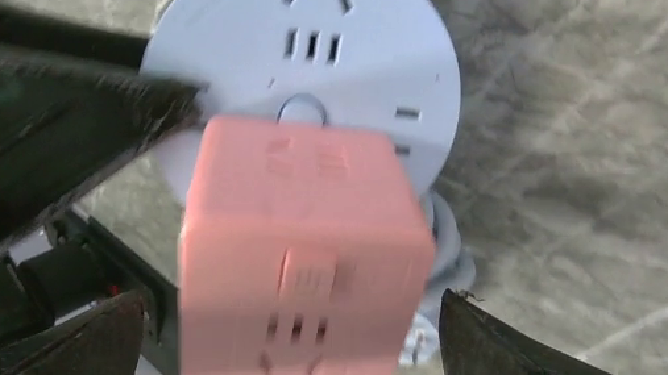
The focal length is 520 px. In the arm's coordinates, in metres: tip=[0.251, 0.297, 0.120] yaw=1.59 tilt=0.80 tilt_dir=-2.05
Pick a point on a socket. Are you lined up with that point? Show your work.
Socket: at (310, 33)
Where the gripper would land if lowered vertically: (287, 305)
Offset right in the picture ≈ -0.023 m, after correcting for the viewing angle (in raw pixels, the point is right of the landing spot)
Offset up in the picture ≈ 0.068 m
Picture right, in the arm's axes = (cos(yaw), sin(yaw)) = (cos(1.59), sin(1.59)) = (-0.019, 1.000)
Picture up, in the arm's axes = (-sin(yaw), cos(yaw)) = (-1.000, -0.019)
Move = offset right * picture right + offset up * picture up = -0.023 * (-0.019, 1.000) + 0.068 * (-1.000, -0.019) = (-0.068, -0.024) m
New position = tip + move = (0.251, 0.297) + (-0.068, -0.024) = (0.183, 0.273) m
Length of the move = sqrt((-0.068)^2 + (-0.024)^2) = 0.072 m
Lined up (within 0.02 m)? 0.072 >= 0.02, so no
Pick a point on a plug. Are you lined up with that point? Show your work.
Plug: at (297, 277)
Where the gripper would land if lowered vertically: (287, 305)
Offset right in the picture ≈ 0.017 m
Offset up in the picture ≈ 0.026 m
Picture right, in the arm's axes = (cos(yaw), sin(yaw)) = (cos(1.59), sin(1.59)) = (-0.019, 1.000)
Picture up, in the arm's axes = (-sin(yaw), cos(yaw)) = (-1.000, -0.019)
Move = offset right * picture right + offset up * picture up = 0.017 * (-0.019, 1.000) + 0.026 * (-1.000, -0.019) = (-0.026, 0.017) m
New position = tip + move = (0.251, 0.297) + (-0.026, 0.017) = (0.225, 0.314) m
Length of the move = sqrt((-0.026)^2 + 0.017^2) = 0.031 m
Lined up (within 0.02 m)? 0.031 >= 0.02, so no
